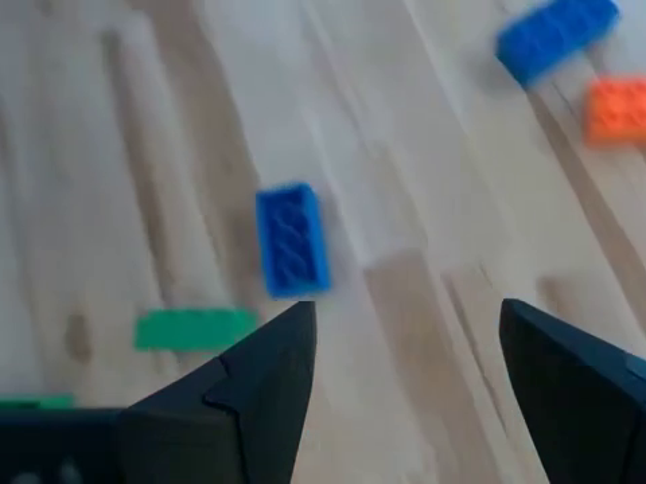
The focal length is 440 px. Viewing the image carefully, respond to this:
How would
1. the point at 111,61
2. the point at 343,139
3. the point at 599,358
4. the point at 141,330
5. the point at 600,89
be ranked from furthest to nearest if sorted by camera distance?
the point at 111,61 > the point at 343,139 > the point at 141,330 > the point at 600,89 > the point at 599,358

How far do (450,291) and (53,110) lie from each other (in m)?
0.326

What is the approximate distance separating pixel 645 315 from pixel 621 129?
104mm

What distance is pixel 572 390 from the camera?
0.069 meters

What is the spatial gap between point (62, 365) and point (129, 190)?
0.413 feet

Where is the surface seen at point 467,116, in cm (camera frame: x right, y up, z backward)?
(9.2, 8.0, -26.9)

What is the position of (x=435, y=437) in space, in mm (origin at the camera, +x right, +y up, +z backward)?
(64, -111, -242)

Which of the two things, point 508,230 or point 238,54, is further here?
point 238,54

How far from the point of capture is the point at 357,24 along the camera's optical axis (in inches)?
11.89

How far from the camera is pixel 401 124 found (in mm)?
280

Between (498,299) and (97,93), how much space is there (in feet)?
1.066

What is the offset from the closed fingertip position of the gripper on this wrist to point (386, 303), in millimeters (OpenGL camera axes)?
(16, -18, -155)

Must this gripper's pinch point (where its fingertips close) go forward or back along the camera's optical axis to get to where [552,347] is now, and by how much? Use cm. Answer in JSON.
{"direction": "back", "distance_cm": 3.2}

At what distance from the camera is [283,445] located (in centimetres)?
8.1

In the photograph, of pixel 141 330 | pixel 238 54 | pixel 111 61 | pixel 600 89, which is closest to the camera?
pixel 600 89

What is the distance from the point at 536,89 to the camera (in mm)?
261

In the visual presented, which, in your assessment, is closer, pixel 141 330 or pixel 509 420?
pixel 509 420

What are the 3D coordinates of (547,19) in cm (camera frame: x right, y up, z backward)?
(13.3, 13.3, -24.5)

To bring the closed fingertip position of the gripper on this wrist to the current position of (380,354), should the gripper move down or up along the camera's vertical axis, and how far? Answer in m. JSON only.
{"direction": "down", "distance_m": 0.048}

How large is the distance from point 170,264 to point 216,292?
3.9 centimetres

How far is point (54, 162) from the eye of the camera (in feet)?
1.137

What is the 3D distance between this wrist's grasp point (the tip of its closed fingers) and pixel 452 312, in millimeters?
155

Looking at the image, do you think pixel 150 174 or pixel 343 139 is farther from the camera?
pixel 150 174

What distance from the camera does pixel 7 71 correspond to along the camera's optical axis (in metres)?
0.377

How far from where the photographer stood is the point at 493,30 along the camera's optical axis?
0.275 m

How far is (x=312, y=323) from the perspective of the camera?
0.100 meters

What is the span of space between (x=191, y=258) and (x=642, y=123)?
0.934 feet
